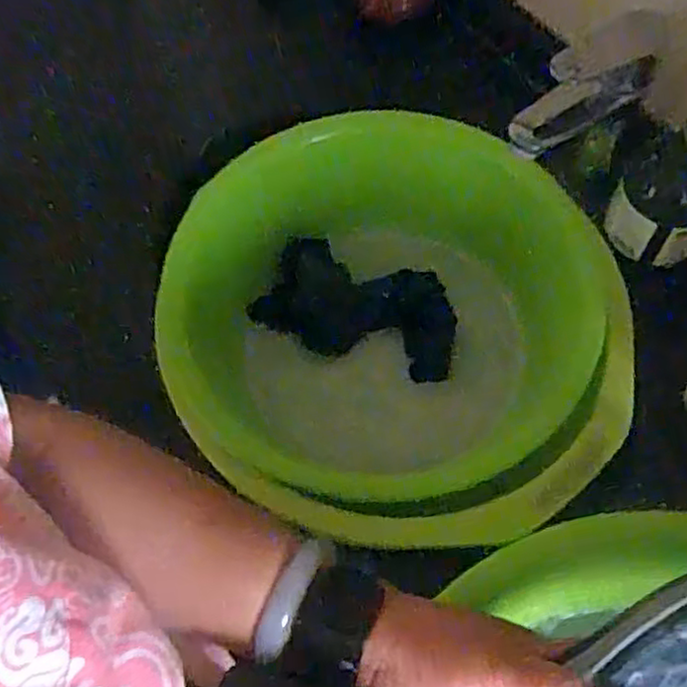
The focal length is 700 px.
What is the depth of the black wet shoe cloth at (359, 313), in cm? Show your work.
Endpoints: (249, 305), (453, 365)
Real size ≈ 20.0 cm
Size in pixels = √((453 - 249)² + (365 - 305)²) = 213 px
Depth = focal length × real size / size in pixels = 700 × 20.0 / 213 = 65.7 cm
